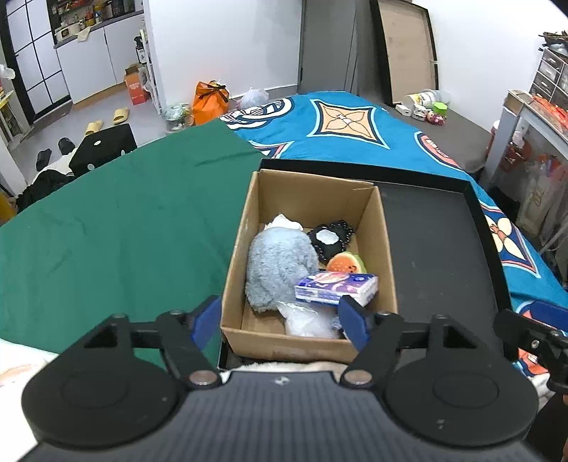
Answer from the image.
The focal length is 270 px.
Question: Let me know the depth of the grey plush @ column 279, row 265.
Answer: 26.1 centimetres

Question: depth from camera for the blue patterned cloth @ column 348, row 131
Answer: 56.6 centimetres

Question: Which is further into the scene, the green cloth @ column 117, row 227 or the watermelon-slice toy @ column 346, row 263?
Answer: the green cloth

